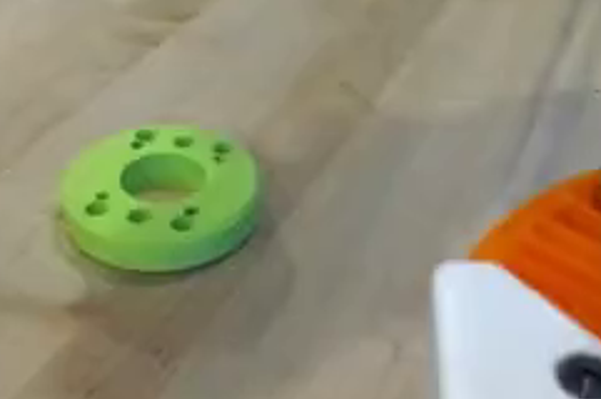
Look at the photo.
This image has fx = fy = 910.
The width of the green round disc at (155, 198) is 9 cm.
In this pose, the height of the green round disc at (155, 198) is 2 cm.
